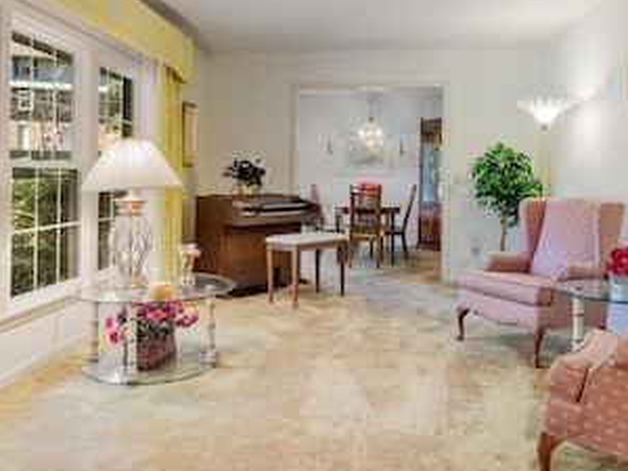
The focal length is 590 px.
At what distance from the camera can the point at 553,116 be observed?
5.15 metres

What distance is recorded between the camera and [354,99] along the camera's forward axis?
935 centimetres

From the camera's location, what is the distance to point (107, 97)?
14.1 ft

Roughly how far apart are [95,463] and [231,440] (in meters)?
0.53

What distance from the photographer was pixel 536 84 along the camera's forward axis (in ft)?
19.5

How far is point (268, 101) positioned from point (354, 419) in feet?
14.0

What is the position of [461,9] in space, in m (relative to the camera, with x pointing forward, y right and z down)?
(4.59, 1.16, -1.80)

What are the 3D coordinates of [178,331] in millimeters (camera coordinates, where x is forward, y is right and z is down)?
(4170, -951, 664)

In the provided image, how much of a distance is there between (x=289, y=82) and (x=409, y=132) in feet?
11.7

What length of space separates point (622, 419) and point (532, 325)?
1649mm

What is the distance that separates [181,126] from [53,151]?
1641 millimetres

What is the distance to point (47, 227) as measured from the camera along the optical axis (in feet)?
11.9

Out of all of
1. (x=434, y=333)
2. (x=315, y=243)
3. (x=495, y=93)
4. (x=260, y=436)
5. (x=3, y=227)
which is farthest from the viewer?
(x=495, y=93)

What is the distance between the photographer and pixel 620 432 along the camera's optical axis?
77.5 inches

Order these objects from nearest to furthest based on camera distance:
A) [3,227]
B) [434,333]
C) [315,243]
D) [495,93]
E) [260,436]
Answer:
[260,436] → [3,227] → [434,333] → [315,243] → [495,93]

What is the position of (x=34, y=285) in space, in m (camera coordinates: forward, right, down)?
(3.53, -1.68, 0.29)

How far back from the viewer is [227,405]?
288cm

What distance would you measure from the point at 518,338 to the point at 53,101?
344 centimetres

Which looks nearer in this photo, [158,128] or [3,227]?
[3,227]

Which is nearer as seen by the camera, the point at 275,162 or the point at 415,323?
the point at 415,323

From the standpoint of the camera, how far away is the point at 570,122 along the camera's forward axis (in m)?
5.10

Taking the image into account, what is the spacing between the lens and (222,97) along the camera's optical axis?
631 cm

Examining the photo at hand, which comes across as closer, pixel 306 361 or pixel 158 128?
pixel 306 361
